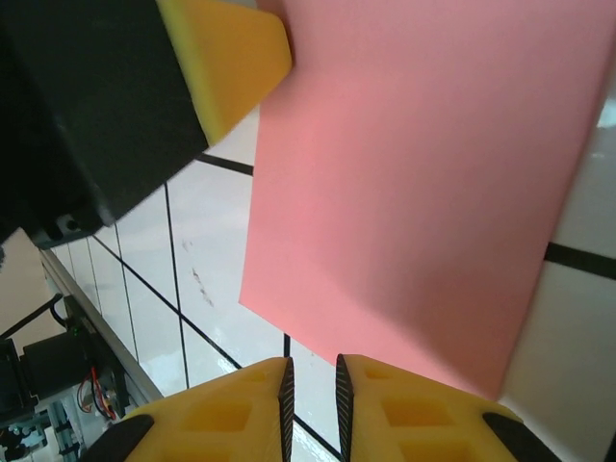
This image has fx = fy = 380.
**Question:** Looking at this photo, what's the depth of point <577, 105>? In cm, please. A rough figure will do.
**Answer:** 7 centimetres

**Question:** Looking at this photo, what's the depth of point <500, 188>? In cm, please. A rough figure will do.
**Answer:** 8 centimetres

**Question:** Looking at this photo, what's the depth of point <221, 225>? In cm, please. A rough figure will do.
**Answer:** 17 centimetres

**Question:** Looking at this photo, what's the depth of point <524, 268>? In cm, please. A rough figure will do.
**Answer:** 8 centimetres

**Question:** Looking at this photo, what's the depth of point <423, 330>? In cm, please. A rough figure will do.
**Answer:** 10 centimetres

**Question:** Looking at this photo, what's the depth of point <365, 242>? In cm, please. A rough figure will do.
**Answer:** 11 centimetres

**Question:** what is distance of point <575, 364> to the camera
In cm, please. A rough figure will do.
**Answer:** 8 centimetres

